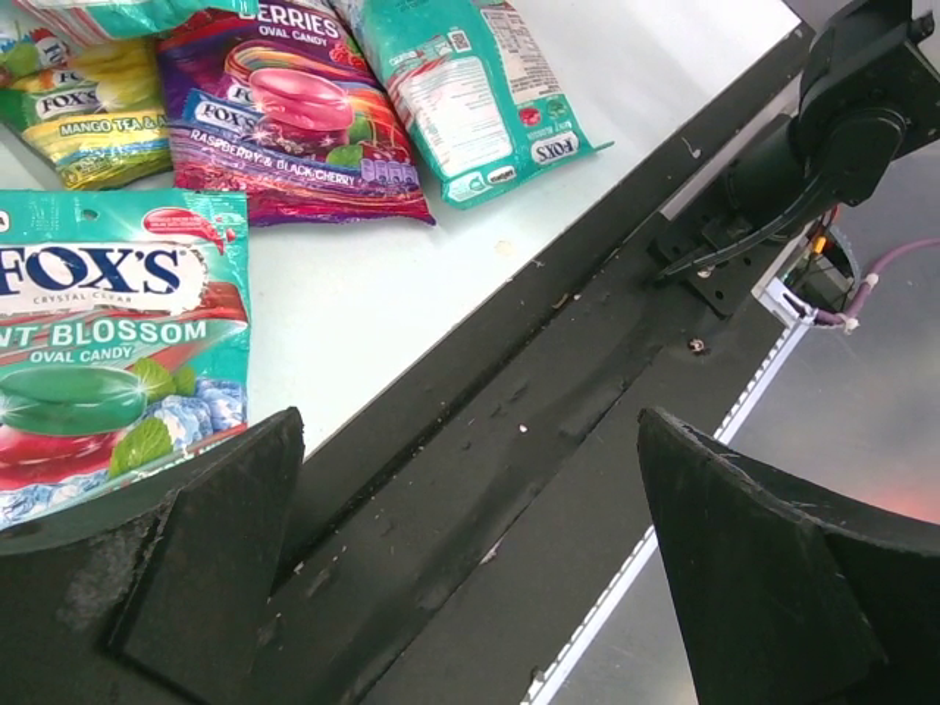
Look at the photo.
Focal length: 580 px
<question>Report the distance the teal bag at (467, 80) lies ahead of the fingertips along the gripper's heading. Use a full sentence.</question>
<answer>Projected onto the approach axis, the distance from the fingertips to the teal bag at (467, 80) comes to 250 millimetres.</answer>
